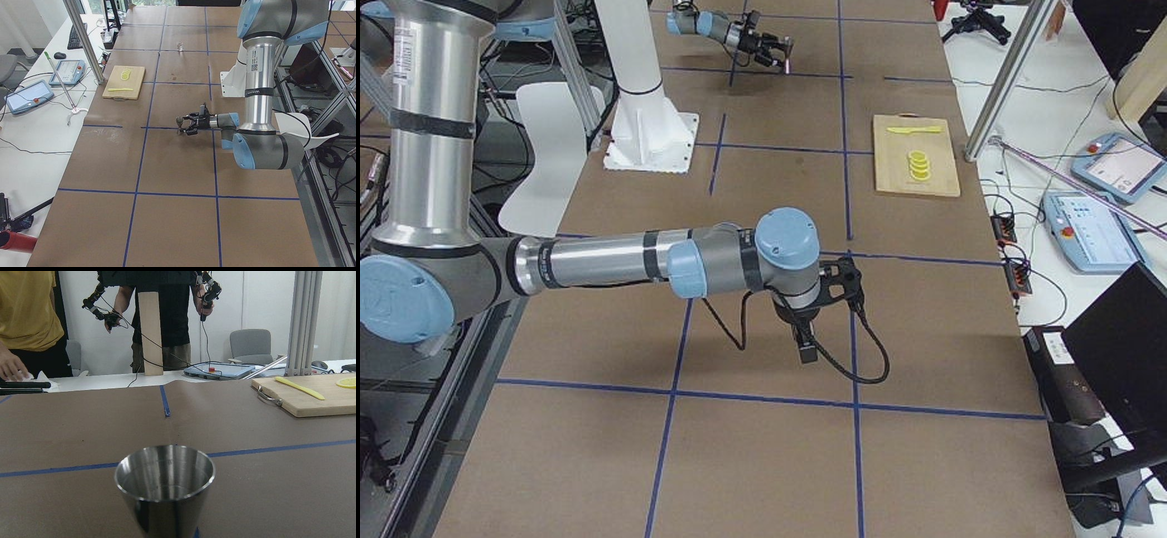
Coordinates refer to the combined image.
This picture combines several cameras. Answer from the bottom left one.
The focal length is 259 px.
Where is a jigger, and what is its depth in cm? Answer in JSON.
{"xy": [165, 488], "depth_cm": 15.2}
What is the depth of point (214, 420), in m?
0.477
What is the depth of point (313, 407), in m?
0.467
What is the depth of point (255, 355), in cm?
252.0
